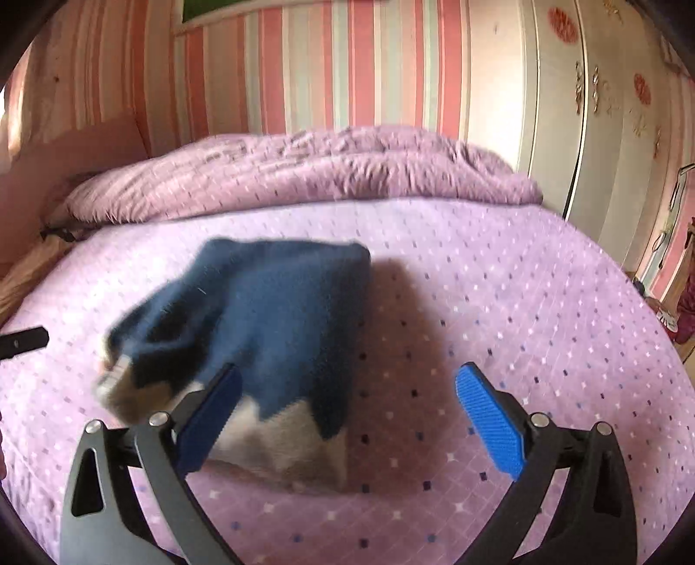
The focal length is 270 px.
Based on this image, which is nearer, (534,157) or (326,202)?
(326,202)

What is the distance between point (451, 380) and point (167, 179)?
2.987 feet

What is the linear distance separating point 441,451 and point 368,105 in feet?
5.361

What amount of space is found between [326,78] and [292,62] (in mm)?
233

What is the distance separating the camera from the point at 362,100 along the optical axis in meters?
1.288

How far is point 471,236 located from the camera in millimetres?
522

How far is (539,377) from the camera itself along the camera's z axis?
24.9 centimetres

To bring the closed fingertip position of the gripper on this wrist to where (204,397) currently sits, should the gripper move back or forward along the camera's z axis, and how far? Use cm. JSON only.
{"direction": "back", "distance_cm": 4.8}

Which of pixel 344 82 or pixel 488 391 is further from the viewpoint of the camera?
pixel 344 82

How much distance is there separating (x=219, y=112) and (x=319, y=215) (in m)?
1.360

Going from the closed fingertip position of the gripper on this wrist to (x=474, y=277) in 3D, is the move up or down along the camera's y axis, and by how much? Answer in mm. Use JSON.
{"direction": "up", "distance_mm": 51}

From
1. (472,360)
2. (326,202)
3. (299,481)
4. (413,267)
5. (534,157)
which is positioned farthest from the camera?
(534,157)

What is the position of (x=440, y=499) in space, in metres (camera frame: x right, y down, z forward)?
(0.076, 0.176, 0.159)

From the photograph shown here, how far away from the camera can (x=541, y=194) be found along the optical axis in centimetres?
72.5

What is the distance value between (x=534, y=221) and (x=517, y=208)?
97 mm

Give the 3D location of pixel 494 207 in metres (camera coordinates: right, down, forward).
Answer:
(0.428, -0.231, 0.680)

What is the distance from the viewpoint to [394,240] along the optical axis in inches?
20.20

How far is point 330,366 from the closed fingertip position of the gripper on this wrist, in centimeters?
7.6

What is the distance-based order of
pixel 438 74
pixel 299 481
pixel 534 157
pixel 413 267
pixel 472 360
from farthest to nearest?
pixel 438 74 > pixel 534 157 > pixel 413 267 > pixel 472 360 > pixel 299 481

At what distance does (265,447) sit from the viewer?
15.3 centimetres

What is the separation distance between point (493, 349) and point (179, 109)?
2.038m

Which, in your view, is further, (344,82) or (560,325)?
(344,82)

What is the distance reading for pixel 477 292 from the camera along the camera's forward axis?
380 millimetres

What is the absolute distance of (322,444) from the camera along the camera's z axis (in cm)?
16.0

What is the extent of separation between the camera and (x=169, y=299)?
0.797 ft

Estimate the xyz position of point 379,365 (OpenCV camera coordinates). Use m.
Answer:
(0.035, 0.089, 0.288)

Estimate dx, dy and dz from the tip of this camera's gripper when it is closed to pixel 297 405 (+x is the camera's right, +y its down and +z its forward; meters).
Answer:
(-0.036, 0.046, 0.041)
